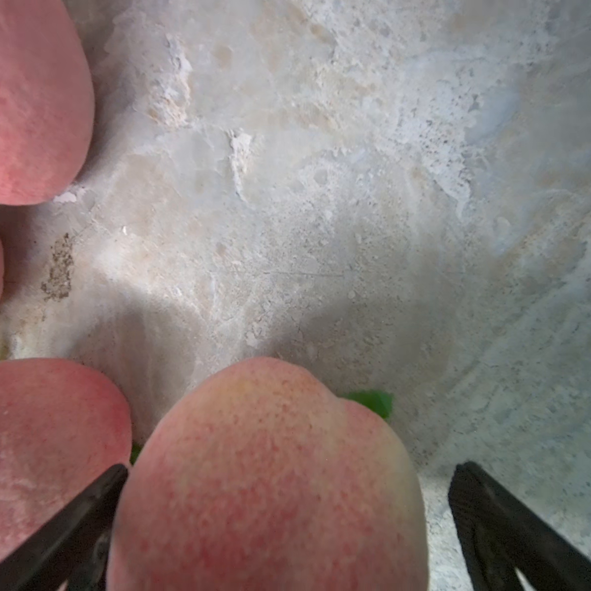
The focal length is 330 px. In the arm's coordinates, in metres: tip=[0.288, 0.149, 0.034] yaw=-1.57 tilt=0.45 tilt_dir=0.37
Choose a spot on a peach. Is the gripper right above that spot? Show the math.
Peach: pixel (272, 493)
Where the gripper would land: (285, 482)
Gap right in the picture ≈ 0.002 m
Gap up in the picture ≈ 0.013 m (measured parallel to the ground, though from here the point appears below the landing spot)
Picture right, in the arm's axes = (cos(yaw), sin(yaw)) = (cos(-1.57), sin(-1.57)) = (0.001, -1.000)
Picture up, in the arm's axes = (-sin(yaw), cos(yaw)) = (1.000, 0.001)
Move = gap right × picture right + gap up × picture up = 0.002 × (0.001, -1.000) + 0.013 × (1.000, 0.001) = (0.013, -0.002) m
Target = tip + move = (0.288, 0.149) + (0.013, -0.002) = (0.301, 0.147) m
Length of the move = √(0.013² + (-0.002)²) = 0.013 m
Lined up (within 0.02 m)? 0.013 < 0.02, so yes
